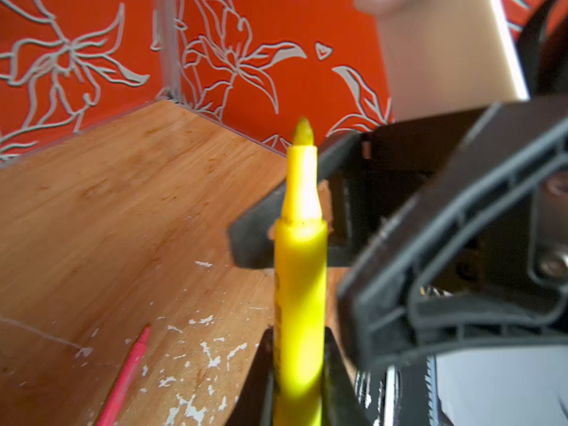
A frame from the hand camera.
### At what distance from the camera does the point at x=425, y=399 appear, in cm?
37

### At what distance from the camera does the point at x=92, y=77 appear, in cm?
56

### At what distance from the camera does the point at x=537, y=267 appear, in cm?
7

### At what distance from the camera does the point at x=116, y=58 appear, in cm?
60

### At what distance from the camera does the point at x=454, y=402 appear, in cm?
37

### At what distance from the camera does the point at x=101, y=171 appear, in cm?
50

